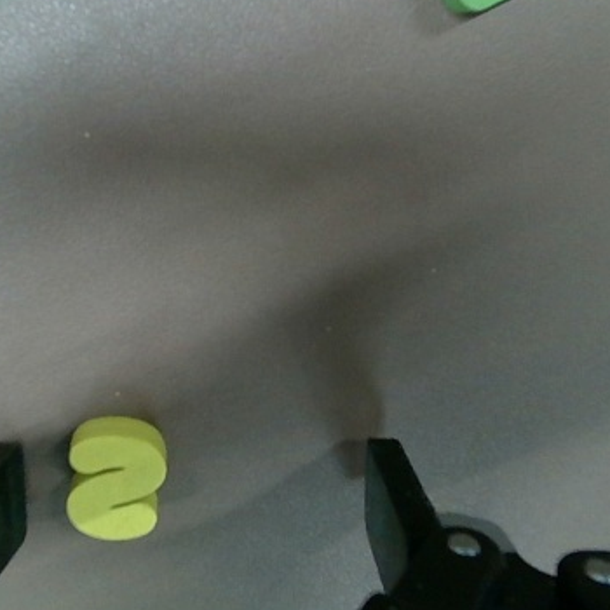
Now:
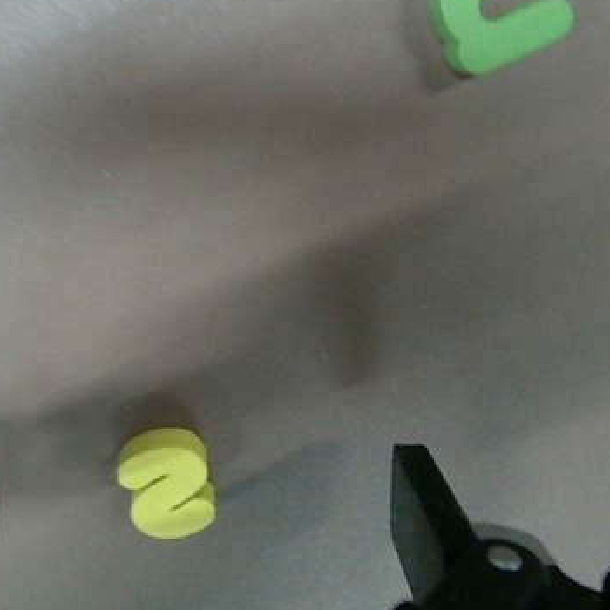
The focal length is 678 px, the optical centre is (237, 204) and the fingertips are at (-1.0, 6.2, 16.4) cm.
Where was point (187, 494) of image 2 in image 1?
[137, 495]
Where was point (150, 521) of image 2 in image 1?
[84, 515]
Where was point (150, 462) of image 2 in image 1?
[108, 449]
